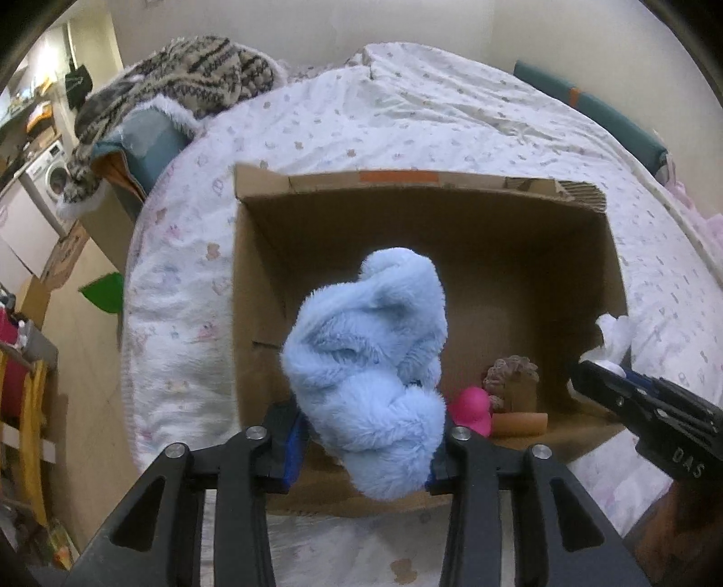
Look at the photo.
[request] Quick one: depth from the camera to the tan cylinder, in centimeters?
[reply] 18.7
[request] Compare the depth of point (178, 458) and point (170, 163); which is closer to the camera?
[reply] point (178, 458)
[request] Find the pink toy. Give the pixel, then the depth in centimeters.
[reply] (472, 406), 19.0 cm
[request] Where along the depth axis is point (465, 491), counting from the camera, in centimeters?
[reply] 5.4
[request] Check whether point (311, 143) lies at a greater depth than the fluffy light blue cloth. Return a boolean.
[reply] true
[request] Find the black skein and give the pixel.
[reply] black skein not visible
